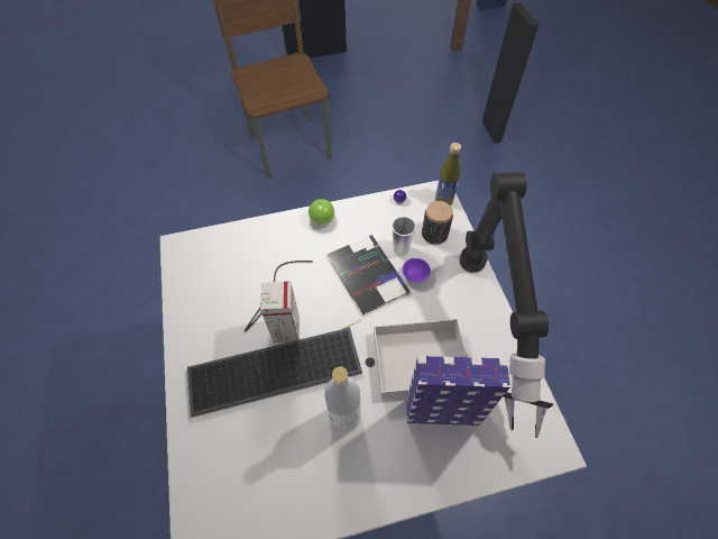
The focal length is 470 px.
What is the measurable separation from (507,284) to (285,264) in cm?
137.5

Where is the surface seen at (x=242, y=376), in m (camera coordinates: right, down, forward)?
(-0.296, 0.273, 1.204)

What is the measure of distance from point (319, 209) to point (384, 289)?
0.313 metres

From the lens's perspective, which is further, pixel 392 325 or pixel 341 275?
pixel 341 275

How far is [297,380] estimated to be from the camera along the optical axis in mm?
1195

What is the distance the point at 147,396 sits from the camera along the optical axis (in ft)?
6.848

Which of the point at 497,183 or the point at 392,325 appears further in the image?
the point at 392,325

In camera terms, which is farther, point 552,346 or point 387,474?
point 552,346

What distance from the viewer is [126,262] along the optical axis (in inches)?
97.22

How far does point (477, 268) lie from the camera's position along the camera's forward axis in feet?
4.460

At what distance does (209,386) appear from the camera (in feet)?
3.896

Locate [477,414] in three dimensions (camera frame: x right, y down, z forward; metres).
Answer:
(0.268, 0.329, 1.069)

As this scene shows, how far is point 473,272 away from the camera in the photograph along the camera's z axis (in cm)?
137.4

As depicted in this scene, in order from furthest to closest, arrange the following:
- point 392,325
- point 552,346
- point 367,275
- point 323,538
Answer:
point 552,346 > point 367,275 > point 392,325 > point 323,538

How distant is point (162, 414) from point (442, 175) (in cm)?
156.3

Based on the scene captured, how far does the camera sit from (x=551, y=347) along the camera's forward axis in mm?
2194

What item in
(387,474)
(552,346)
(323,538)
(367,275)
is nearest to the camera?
(323,538)

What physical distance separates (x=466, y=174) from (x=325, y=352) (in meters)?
1.868

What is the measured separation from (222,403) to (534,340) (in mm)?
751

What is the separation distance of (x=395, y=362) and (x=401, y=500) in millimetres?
325

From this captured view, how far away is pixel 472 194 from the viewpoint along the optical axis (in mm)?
2693

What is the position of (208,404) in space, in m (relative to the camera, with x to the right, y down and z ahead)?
(-0.372, 0.333, 1.165)

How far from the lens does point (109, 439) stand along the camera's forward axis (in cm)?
199.1
